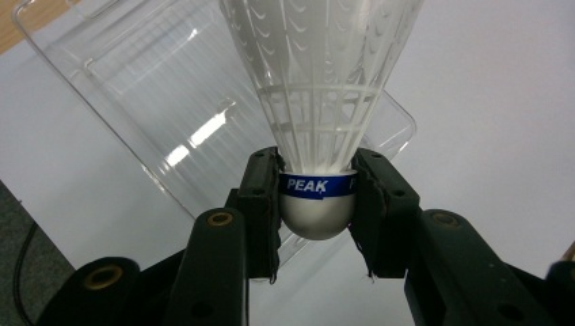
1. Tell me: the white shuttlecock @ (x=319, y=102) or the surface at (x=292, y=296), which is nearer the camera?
The white shuttlecock @ (x=319, y=102), by the look of it.
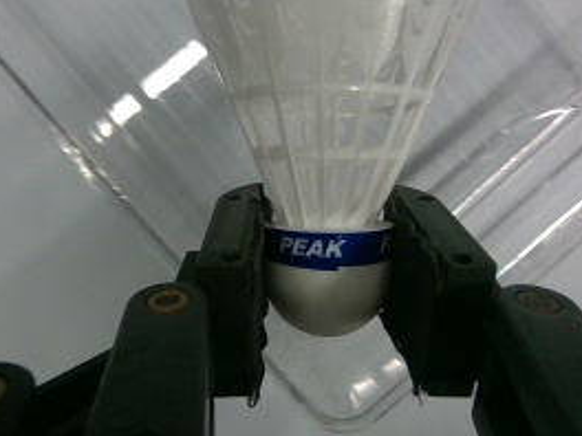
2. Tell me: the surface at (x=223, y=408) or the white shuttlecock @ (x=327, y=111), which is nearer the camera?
The white shuttlecock @ (x=327, y=111), by the look of it.
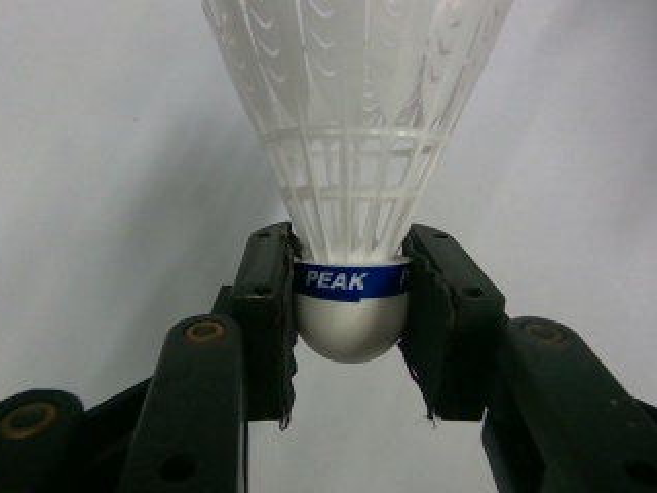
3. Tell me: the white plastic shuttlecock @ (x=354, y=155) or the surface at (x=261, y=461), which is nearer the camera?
The white plastic shuttlecock @ (x=354, y=155), by the look of it.
